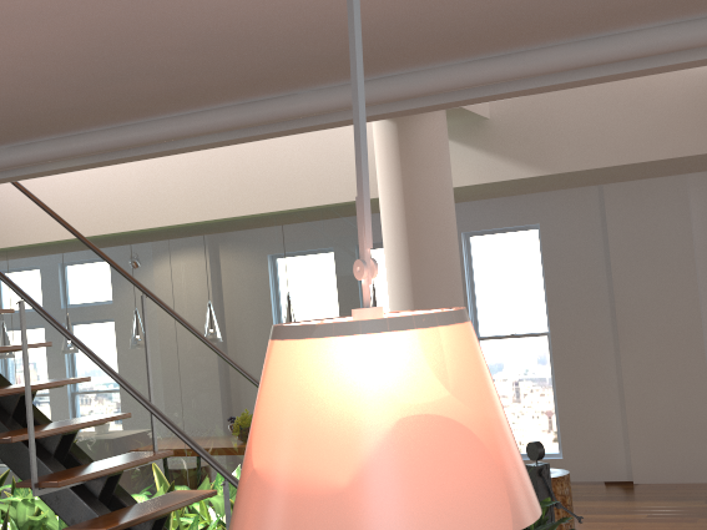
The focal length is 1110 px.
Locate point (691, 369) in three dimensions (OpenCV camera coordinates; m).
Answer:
(2.84, 0.88, 9.54)

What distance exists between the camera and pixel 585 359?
1001 cm

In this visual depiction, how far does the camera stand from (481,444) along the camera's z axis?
1.17 metres

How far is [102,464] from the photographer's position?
4334 mm

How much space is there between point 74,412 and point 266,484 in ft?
18.7

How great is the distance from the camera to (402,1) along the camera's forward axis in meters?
2.33

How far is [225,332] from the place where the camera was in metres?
6.19

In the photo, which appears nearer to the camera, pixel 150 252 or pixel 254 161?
pixel 254 161

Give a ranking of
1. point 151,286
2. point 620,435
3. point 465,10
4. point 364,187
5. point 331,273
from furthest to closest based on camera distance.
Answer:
point 620,435, point 151,286, point 331,273, point 465,10, point 364,187

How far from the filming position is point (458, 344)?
1201mm

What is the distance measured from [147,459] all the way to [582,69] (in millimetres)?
2431

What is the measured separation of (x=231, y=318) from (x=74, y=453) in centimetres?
185

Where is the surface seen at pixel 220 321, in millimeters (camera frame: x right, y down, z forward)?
(-754, 317, 6208)

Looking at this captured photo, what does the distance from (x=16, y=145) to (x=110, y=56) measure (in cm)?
119

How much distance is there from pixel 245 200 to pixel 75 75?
329cm

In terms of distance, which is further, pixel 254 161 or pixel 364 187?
pixel 254 161

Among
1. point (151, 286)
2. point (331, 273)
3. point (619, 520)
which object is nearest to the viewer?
point (331, 273)

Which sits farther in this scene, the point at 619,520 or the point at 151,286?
the point at 619,520

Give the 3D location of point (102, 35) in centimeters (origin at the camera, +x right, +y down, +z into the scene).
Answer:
(-54, -50, 235)

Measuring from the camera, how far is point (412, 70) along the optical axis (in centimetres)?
303

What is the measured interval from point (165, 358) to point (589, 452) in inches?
195

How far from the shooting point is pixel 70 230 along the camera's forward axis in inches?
190

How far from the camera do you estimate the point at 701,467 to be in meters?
9.51
